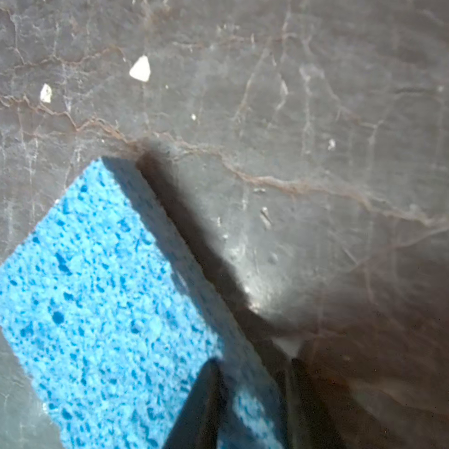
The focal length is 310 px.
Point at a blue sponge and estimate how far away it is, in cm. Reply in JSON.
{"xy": [109, 308], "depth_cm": 9.7}
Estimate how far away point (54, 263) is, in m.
0.10
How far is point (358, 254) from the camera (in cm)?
8.9
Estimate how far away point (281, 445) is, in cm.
8.2
